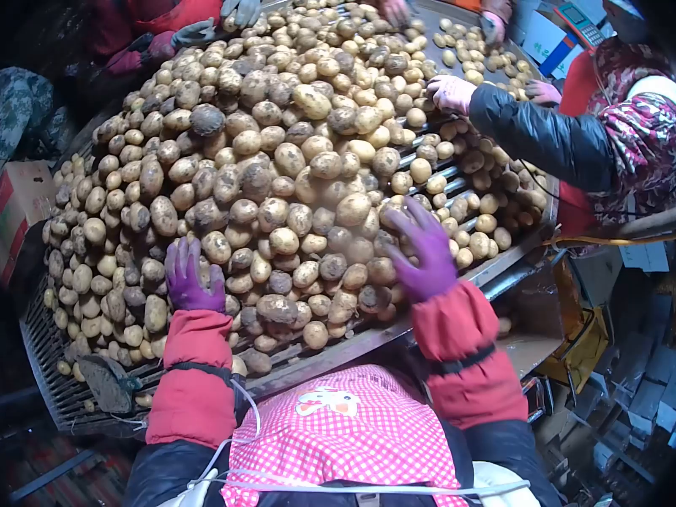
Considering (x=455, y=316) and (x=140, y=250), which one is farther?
(x=140, y=250)

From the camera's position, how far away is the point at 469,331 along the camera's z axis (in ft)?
0.919

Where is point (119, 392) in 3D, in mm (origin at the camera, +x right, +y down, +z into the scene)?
(-593, 379, 444)

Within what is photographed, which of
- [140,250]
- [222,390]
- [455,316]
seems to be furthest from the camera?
[140,250]

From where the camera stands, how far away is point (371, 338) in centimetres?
44.7

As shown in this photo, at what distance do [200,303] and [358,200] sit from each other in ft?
1.030

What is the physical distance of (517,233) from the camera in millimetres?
465

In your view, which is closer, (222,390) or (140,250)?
(222,390)

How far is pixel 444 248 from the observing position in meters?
0.328

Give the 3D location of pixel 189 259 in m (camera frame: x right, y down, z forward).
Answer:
(-0.241, 0.009, 0.377)

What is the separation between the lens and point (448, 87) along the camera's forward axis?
0.401m

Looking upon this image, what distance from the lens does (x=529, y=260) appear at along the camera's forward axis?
0.460 meters

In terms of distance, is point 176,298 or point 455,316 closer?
point 455,316

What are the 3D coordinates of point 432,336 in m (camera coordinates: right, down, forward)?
(0.124, 0.106, 0.312)

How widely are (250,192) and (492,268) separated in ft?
1.511

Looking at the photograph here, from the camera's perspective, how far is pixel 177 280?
1.242 ft

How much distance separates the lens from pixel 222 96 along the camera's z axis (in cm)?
36.7

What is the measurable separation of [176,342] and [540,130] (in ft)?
2.175

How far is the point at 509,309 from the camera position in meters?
0.643

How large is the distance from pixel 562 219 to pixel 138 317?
1047 millimetres

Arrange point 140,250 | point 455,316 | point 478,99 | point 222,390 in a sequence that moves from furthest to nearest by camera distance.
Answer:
point 140,250
point 478,99
point 222,390
point 455,316

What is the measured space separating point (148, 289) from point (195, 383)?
237mm

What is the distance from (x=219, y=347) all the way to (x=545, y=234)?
2.277 feet
